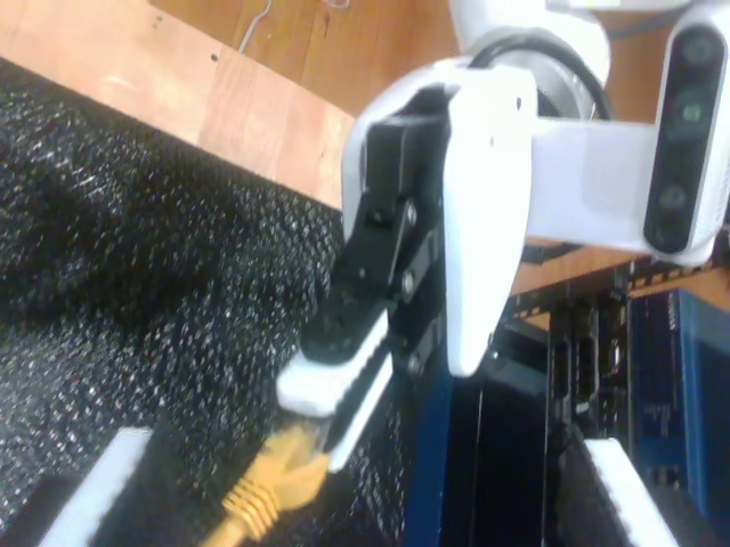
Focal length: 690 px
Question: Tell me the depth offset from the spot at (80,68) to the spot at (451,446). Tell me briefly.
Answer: Something like 9.8 cm.

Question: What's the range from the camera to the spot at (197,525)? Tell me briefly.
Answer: Close to 52.3 cm.

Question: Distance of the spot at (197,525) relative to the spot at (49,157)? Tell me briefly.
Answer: roughly 29.2 cm

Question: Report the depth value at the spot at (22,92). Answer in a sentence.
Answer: The depth is 50.5 cm.

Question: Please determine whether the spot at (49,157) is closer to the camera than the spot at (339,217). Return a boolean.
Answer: true

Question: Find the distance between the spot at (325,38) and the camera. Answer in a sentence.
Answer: That's 201.8 cm.

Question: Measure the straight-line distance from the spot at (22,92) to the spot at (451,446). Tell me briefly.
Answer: About 52.2 cm apart.

